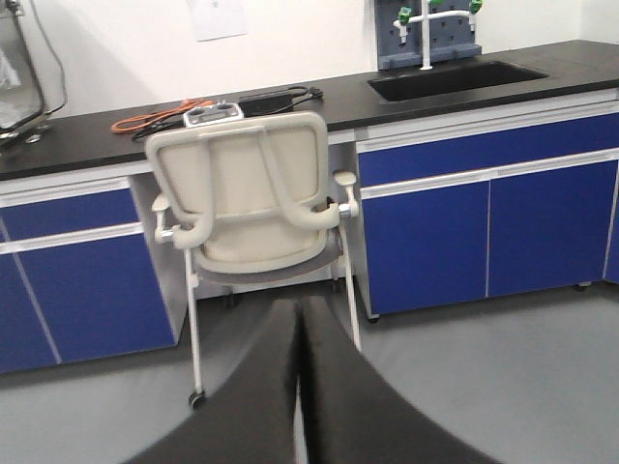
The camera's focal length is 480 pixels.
**depth from camera for the black-topped bench at (580, 57)
[metres] Return JSON.**
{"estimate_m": 1.62}

**The surface at (36, 24) or the surface at (343, 109), farther from camera? Return JSON.**
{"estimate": "surface at (36, 24)"}

**Quick sanity check: the surface at (33, 227) more than 2.1 m out from the camera? Return JSON.**
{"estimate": false}

**Check the photo: how much farther is the surface at (386, 58) than the surface at (598, 192), in metres? Return JSON.**
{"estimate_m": 0.43}

**How far away does the surface at (473, 192) sit from the point where this was shot, in metres? Return JSON.**
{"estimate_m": 1.44}

